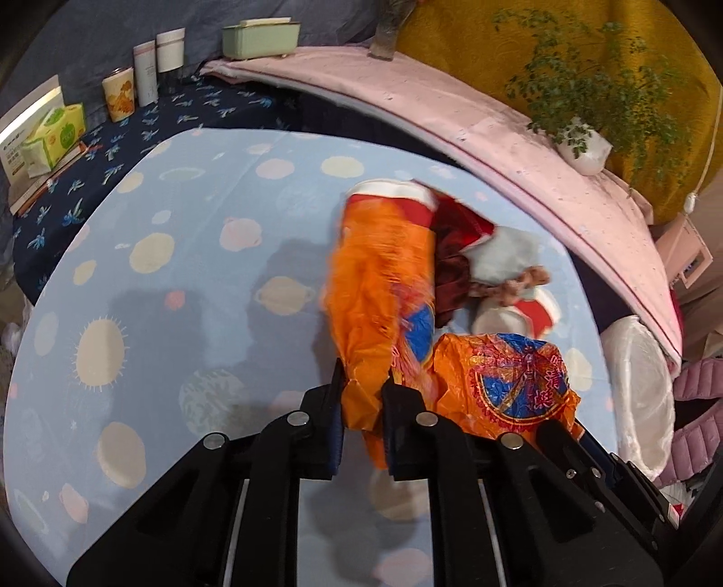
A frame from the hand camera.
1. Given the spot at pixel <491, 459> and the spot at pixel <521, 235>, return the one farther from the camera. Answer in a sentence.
It's the spot at pixel <521, 235>.
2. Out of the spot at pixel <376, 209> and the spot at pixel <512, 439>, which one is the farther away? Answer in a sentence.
It's the spot at pixel <376, 209>.
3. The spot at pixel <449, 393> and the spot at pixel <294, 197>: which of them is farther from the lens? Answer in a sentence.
I think the spot at pixel <294, 197>.
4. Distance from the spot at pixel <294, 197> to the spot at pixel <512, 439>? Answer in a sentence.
That's roughly 27.2 centimetres.
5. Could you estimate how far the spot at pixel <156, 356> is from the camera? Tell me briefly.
15.9 centimetres.
